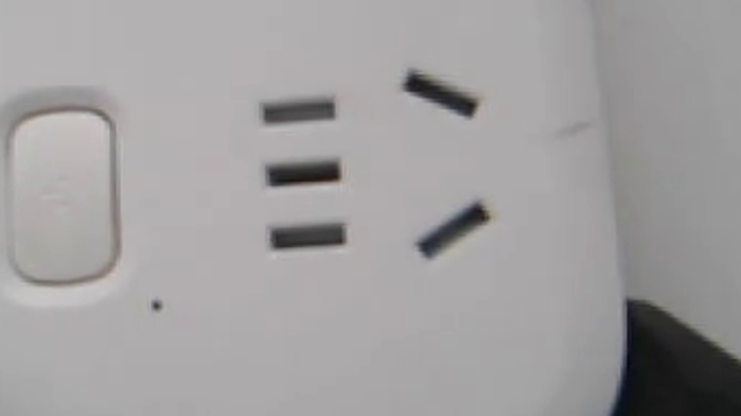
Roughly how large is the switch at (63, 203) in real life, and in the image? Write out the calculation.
Actual size ≈ 1.7 cm
Endpoints: (61, 112), (66, 283)
Size in the image = √((66 - 61)² + (283 - 112)²) = 171 px
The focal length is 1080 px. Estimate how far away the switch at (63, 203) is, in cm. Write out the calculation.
Distance = focal length · actual size / size in the image = 1080 · 1.7 / 171 = 10.7 cm
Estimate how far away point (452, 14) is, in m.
0.104
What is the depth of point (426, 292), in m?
0.100
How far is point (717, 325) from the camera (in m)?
0.130
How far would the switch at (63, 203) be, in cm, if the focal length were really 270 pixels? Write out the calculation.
Distance = focal length · actual size / size in the image = 270 · 1.7 / 171 = 2.7 cm
